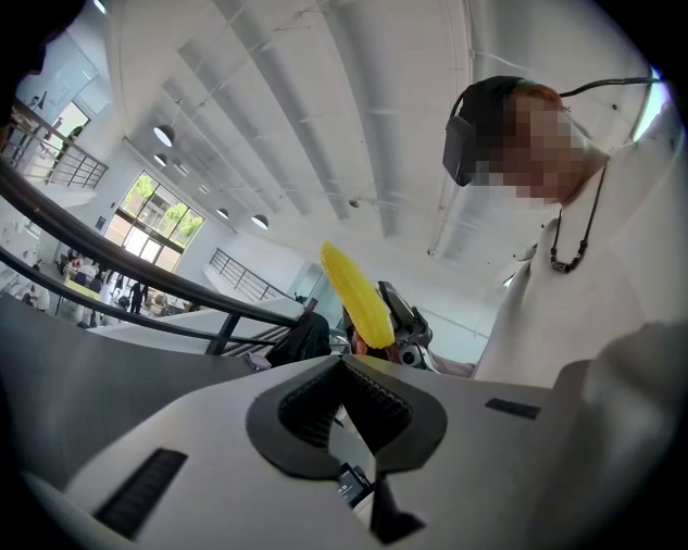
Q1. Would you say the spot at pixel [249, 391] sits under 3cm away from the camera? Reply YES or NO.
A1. NO.

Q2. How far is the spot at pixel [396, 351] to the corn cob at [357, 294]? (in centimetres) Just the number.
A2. 14.2

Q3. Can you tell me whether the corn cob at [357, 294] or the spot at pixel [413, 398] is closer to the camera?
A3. spot at pixel [413, 398]

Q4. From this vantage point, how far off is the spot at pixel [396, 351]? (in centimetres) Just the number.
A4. 25.4

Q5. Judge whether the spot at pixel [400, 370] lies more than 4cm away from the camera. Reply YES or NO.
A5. YES.

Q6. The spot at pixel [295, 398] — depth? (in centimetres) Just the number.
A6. 6.6

